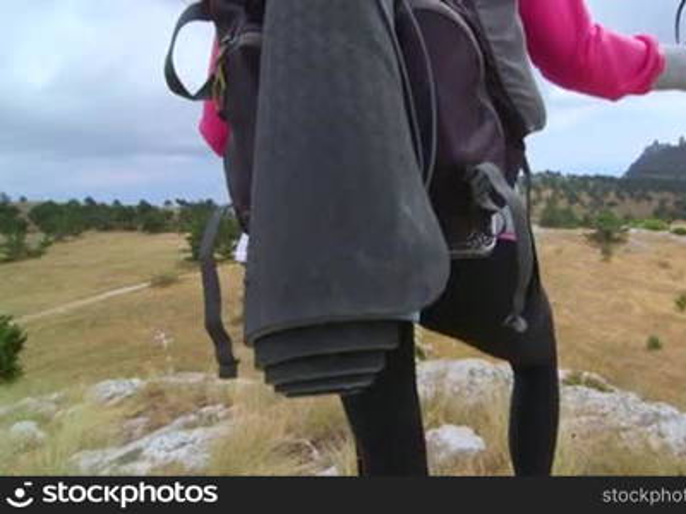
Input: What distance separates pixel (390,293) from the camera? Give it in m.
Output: 1.734 meters.
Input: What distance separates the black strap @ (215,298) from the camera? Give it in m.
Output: 2.018 meters.
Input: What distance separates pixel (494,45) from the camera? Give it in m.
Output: 1.895 meters.
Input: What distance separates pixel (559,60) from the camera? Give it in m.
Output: 1.978 meters.
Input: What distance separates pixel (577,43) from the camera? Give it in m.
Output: 1.953 meters.
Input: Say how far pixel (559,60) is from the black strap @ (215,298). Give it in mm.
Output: 713 millimeters.
